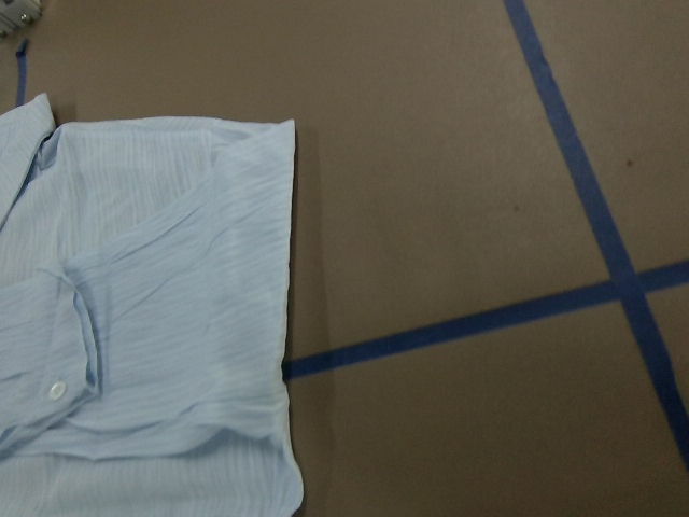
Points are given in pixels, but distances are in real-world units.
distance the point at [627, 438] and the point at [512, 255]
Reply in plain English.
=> The real-world distance between the point at [627, 438] and the point at [512, 255] is approximately 9.2 cm.
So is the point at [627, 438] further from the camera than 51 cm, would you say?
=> no
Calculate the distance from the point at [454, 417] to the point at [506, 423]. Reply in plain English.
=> The segment joining the point at [454, 417] and the point at [506, 423] has a length of 2.3 cm.
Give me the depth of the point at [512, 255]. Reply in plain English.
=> The camera is separated from the point at [512, 255] by 24.4 cm.
